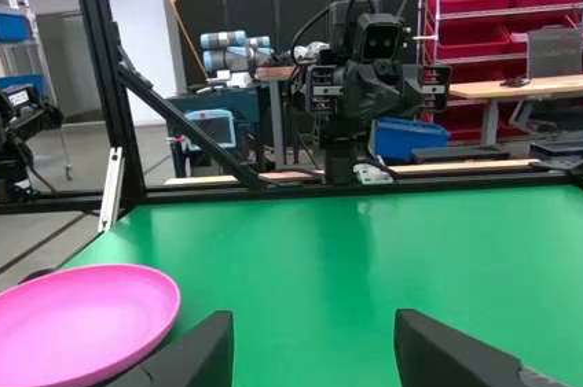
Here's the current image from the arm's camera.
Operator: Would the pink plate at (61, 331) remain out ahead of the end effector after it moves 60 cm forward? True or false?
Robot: false
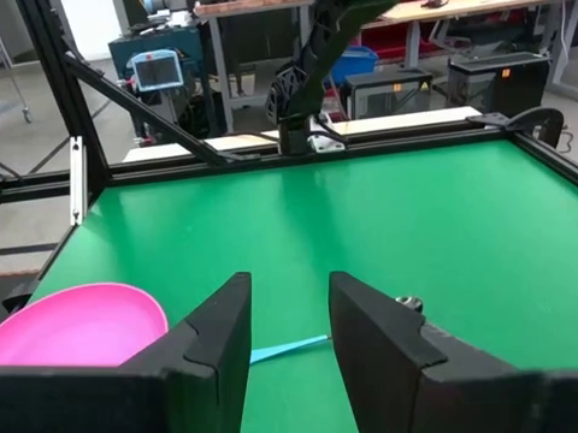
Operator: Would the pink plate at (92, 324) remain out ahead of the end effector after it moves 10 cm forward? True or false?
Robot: true
